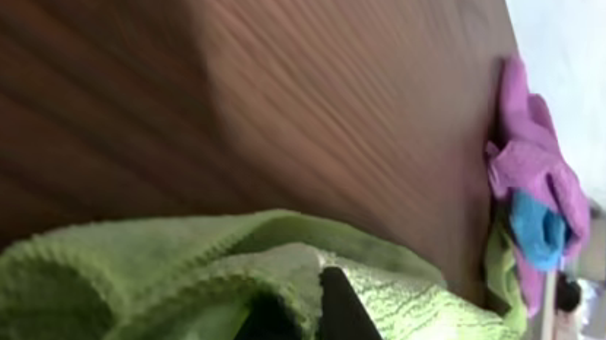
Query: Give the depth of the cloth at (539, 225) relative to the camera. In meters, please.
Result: around 0.470 m
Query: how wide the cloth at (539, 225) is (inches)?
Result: around 2.6 in
